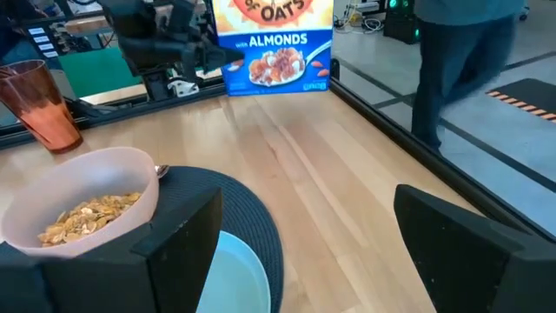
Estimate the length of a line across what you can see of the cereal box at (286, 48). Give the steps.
Physical span: about 18.1 cm
Edge pixels: (230, 48), (331, 48)
Apparent span = 331 - 230 = 101 px
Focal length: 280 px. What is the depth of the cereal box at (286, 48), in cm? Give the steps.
Distance = focal length * physical span / apparent span = 280 * 18.1 / 101 = 50.2 cm
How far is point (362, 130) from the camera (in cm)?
50.7
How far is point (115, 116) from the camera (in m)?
0.626
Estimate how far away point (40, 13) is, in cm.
170.8
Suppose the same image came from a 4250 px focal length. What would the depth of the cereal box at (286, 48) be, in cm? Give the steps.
Distance = focal length * physical span / apparent span = 4250 * 18.1 / 101 = 761.6 cm
